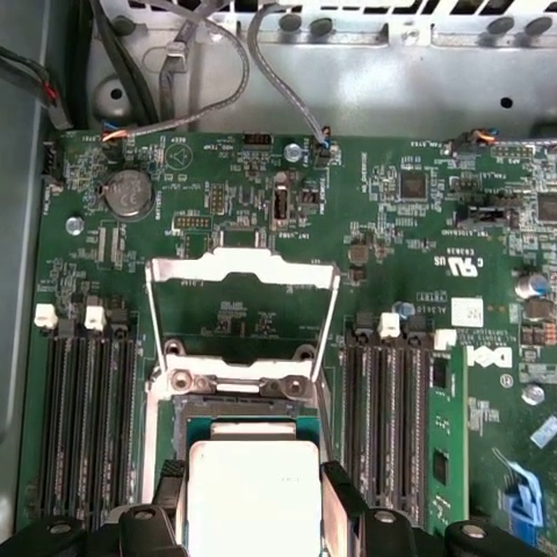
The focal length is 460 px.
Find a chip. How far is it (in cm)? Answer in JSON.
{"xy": [552, 209], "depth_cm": 19.2}
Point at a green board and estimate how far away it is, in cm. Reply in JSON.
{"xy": [377, 211], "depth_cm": 19.7}
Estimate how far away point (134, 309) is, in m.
0.20
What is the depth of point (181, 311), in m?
0.20
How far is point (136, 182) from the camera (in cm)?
19.6
